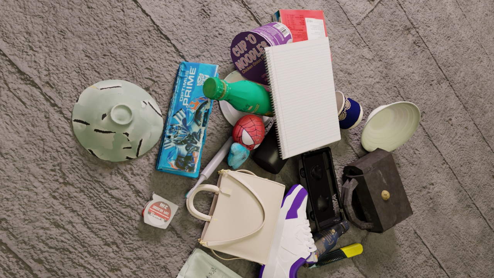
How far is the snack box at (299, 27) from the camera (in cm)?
93.7
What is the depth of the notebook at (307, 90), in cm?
80.0
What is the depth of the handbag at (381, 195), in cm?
94.1
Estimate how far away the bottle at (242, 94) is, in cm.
76.8
